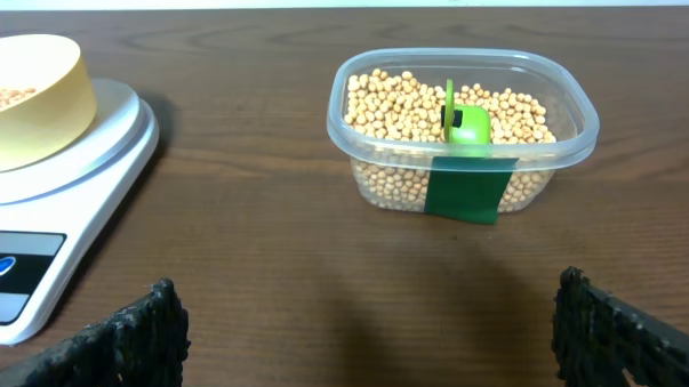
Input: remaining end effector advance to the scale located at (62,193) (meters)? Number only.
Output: 0.151
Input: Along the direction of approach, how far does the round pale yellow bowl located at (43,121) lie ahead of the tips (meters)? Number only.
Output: 0.154
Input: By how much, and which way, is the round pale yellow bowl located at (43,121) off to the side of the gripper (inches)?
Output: left 7.9
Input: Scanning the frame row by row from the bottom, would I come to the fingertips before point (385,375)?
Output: no
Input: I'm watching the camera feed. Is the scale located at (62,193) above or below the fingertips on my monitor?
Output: above
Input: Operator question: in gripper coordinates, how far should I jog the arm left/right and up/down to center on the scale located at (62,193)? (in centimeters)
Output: left 20.4, down 3.6
